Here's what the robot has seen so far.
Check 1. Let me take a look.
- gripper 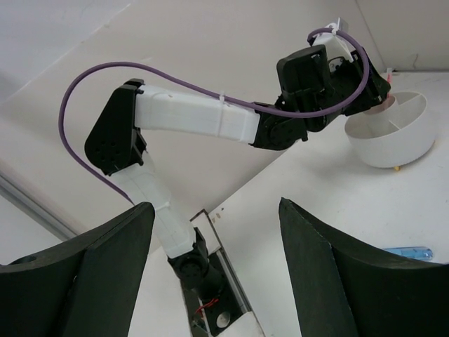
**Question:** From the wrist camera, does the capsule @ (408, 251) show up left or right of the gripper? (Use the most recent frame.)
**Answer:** Right.

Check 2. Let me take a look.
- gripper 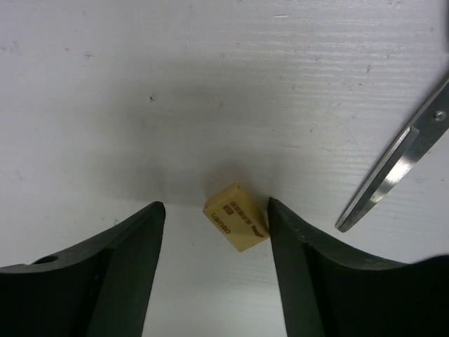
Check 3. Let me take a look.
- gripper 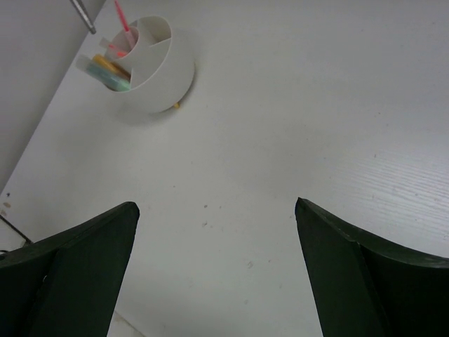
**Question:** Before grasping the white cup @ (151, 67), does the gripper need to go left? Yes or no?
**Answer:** Yes.

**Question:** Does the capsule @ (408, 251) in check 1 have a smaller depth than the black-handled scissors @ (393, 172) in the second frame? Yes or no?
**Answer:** No.

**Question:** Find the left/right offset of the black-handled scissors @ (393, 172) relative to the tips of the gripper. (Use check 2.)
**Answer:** 9 centimeters right.

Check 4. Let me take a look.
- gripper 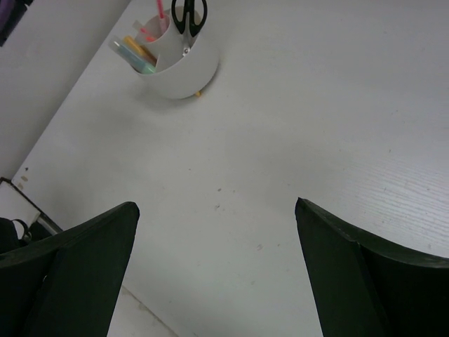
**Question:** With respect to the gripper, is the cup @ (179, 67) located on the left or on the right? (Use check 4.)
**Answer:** Left.

